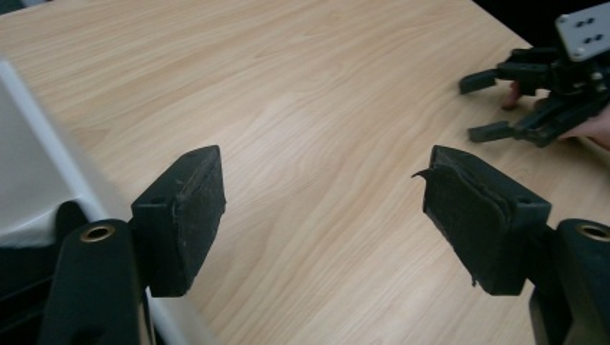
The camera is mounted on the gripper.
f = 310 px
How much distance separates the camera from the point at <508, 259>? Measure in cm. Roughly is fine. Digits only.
7
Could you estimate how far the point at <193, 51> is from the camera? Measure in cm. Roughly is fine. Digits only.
35
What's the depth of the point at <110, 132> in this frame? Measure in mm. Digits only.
284
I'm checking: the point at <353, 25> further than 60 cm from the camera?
No.
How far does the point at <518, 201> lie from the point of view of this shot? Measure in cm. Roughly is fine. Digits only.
7
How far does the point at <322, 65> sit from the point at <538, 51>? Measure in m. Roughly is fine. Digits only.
0.24
